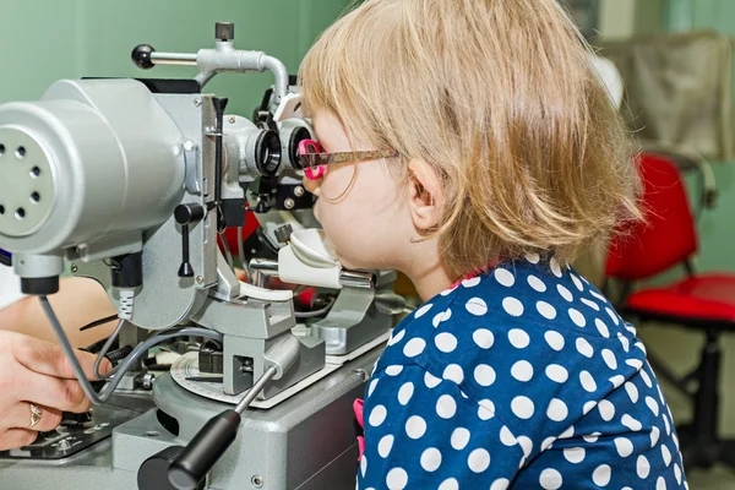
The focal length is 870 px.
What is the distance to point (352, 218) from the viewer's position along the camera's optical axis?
879mm

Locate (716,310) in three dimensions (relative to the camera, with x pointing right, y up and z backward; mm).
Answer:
(982, -185, -2441)

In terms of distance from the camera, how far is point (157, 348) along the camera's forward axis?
3.46 feet

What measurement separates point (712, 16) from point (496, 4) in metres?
3.26

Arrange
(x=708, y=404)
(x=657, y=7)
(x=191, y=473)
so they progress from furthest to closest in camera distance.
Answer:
(x=657, y=7)
(x=708, y=404)
(x=191, y=473)

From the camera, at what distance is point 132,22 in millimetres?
1456

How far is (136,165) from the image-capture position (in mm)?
658

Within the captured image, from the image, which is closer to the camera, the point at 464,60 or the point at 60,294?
the point at 464,60

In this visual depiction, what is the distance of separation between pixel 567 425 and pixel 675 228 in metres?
2.20

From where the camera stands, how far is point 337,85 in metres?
0.86

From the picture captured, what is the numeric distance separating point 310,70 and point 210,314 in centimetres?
27

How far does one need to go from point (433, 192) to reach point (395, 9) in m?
0.19

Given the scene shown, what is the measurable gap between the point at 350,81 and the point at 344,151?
0.07 m

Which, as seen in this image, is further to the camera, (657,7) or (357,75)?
(657,7)

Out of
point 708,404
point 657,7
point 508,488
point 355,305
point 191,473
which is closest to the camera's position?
point 191,473

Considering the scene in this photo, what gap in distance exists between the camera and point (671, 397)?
3.26 meters

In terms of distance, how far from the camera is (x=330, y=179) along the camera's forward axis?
876 mm

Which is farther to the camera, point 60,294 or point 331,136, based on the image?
point 60,294

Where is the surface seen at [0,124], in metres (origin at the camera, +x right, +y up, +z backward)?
(-0.26, 0.09, -0.62)

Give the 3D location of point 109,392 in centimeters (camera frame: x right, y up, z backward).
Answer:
(-23, -13, -78)

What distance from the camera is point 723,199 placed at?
3717 millimetres

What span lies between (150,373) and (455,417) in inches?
15.5

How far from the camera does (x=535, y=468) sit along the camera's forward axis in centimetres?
77
